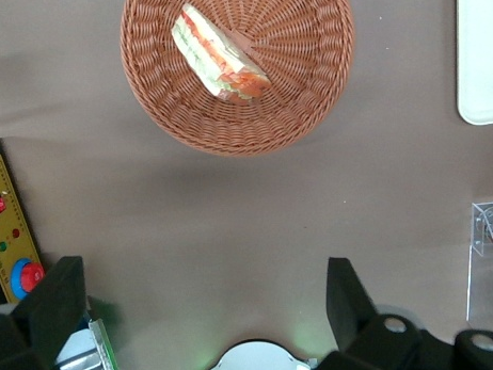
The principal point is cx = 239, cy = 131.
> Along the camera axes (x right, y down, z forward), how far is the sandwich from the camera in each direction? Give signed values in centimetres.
(-2.5, -8.7, 47.1)
